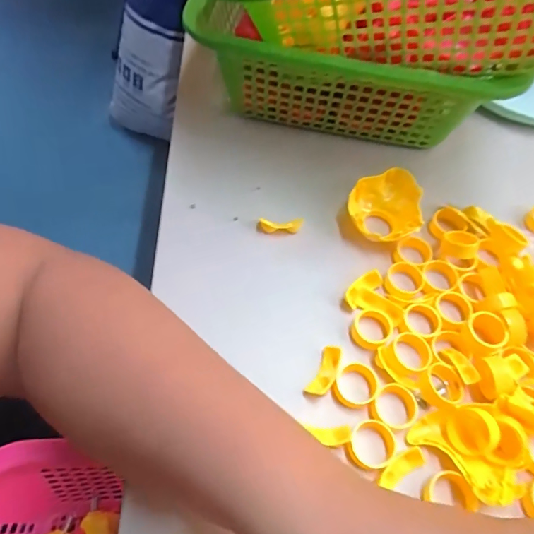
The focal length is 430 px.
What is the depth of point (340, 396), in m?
0.256
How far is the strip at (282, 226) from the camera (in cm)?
32.3
